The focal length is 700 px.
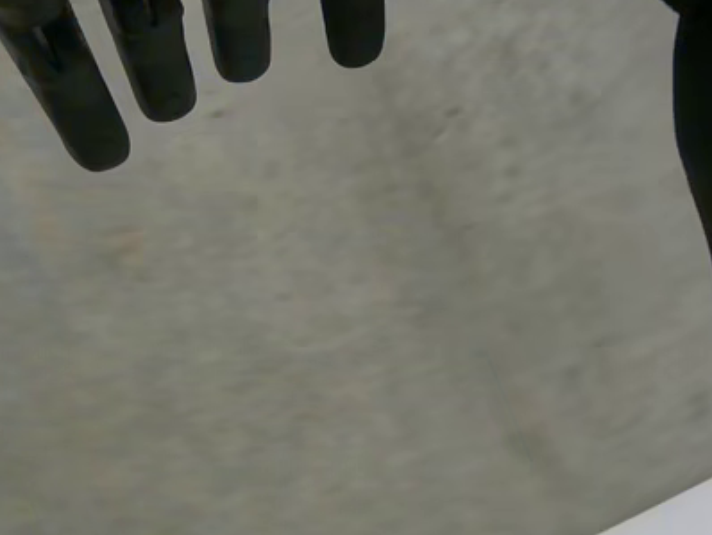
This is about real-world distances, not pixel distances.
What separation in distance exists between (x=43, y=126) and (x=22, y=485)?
0.984ft

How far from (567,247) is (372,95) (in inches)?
9.11

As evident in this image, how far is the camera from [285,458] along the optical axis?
60.1 centimetres

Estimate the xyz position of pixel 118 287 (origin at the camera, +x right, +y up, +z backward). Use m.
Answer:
(-0.200, -0.017, -0.598)

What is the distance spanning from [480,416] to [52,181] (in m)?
0.424

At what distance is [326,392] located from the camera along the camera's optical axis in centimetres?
61.4

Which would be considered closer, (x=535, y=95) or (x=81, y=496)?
(x=81, y=496)

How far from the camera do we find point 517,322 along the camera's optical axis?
650mm

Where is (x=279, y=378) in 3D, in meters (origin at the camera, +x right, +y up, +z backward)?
(-0.066, -0.097, -0.609)

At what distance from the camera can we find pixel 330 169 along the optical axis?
2.098 feet

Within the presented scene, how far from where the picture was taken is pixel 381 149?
0.649 m

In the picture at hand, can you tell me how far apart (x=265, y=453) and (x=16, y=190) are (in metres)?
0.303

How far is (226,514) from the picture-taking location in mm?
588

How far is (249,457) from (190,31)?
0.374 m

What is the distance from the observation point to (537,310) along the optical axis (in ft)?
2.147

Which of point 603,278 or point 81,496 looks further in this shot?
point 603,278

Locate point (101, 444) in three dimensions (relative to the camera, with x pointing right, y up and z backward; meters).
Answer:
(-0.213, -0.148, -0.580)

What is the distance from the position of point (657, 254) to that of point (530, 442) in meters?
0.224

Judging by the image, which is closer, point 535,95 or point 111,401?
point 111,401

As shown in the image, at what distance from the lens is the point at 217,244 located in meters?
0.616

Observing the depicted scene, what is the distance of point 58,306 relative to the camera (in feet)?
1.932
